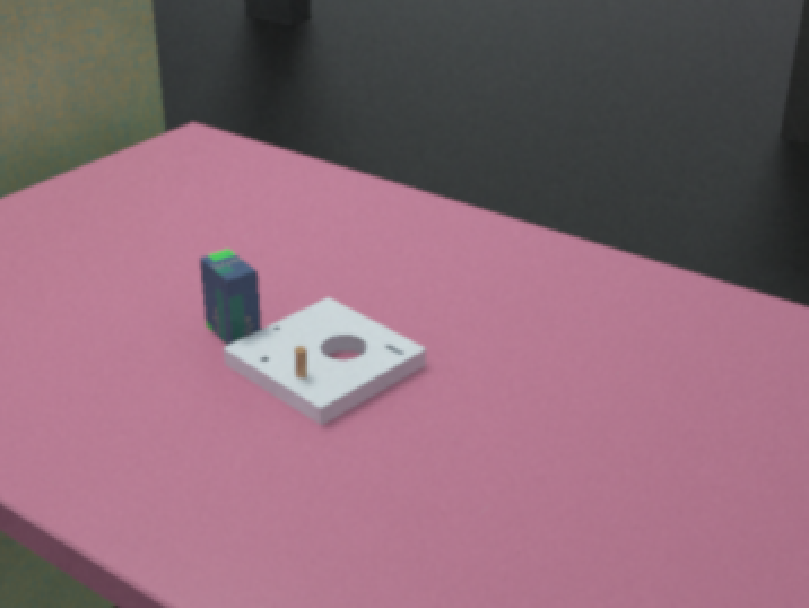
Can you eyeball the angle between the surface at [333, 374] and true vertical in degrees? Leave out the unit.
90
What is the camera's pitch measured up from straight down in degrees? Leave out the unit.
60
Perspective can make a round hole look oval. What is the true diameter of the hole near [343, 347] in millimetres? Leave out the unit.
36
